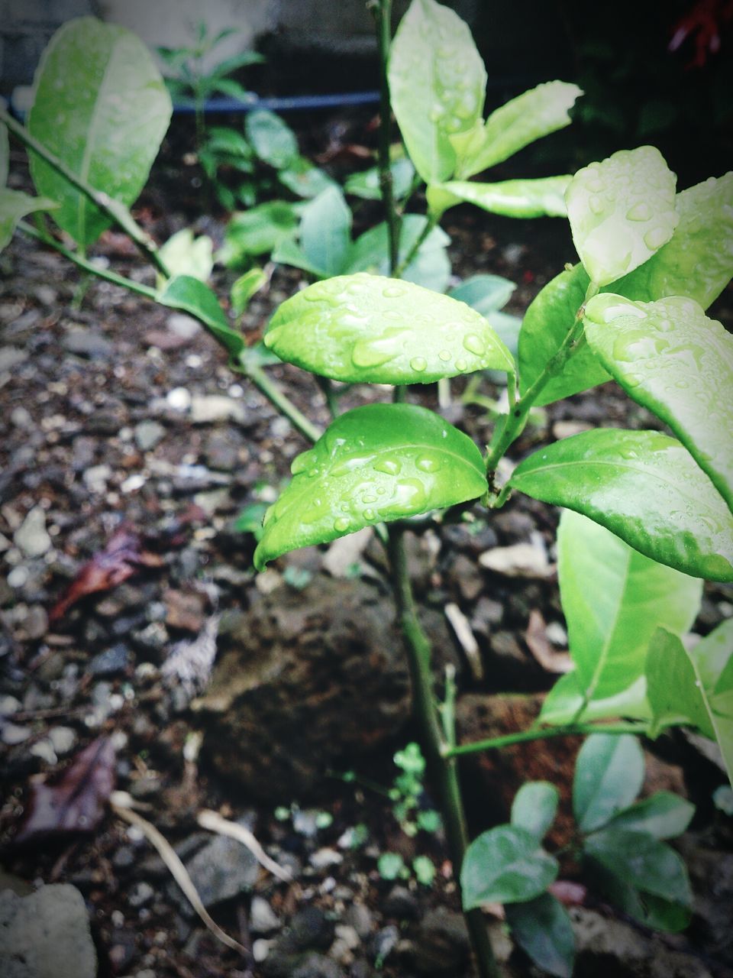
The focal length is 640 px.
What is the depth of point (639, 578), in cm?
23.3
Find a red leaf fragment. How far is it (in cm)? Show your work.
Location: (108, 569)
Opposite edges: (49, 614), (142, 544)
Size in the image = sqrt((142 - 49)^2 + (614 - 544)^2) = 116 px
Actual size ≈ 6.8 cm
Distance from the camera = focal length * actual size / size in the image = 640 * 6.8 / 116 = 37.5 cm
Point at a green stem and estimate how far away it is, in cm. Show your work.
Location: (543, 734)
Opposite edges: (443, 752), (642, 725)
Size in the image = sqrt((642 - 443)^2 + (752 - 725)^2) = 201 px
Actual size ≈ 7.1 cm
Distance from the camera = focal length * actual size / size in the image = 640 * 7.1 / 201 = 22.6 cm
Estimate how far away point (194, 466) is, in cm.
43.6
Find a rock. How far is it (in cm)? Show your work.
Location: (305, 688)
Opposite edges: (217, 767), (436, 612)
Size in the image = sqrt((436 - 217)^2 + (767 - 612)^2) = 268 px
Actual size ≈ 13.9 cm
Distance from the camera = focal length * actual size / size in the image = 640 * 13.9 / 268 = 33.2 cm
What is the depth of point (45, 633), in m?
0.359
